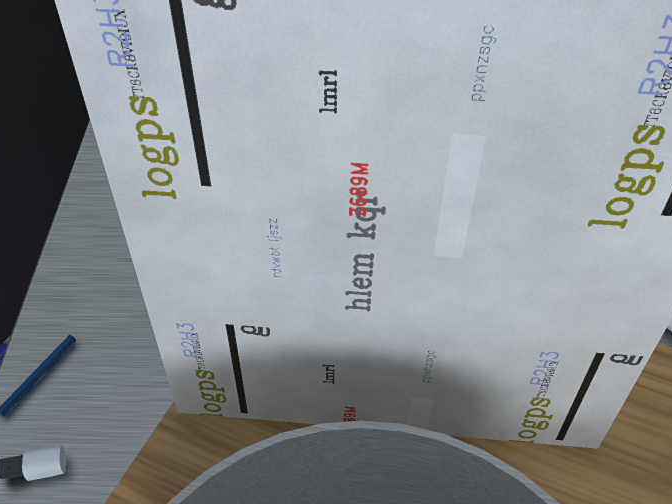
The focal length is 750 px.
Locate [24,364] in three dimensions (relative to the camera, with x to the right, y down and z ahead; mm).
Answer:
(-167, 60, 398)

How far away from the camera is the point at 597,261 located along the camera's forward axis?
26.8cm

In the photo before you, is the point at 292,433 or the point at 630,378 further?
the point at 630,378

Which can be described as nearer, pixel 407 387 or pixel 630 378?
pixel 630 378

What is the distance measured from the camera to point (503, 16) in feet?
0.657

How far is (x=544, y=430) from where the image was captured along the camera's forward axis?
1.175 ft

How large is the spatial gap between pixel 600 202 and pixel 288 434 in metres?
0.133

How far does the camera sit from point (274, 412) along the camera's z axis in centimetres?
36.9

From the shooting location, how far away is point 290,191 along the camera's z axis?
0.255 m

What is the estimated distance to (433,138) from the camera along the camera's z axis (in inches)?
9.17

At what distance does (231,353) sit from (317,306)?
0.181 ft

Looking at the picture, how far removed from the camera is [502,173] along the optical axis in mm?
241

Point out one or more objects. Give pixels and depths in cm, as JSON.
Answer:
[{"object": "plug", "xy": [34, 464], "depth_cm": 34.7}]

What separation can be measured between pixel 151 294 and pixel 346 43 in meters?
0.145

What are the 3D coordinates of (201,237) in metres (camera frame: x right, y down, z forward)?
(-0.050, -0.005, 0.277)

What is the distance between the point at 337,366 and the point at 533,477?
0.112m

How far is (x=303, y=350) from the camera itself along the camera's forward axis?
32.6cm
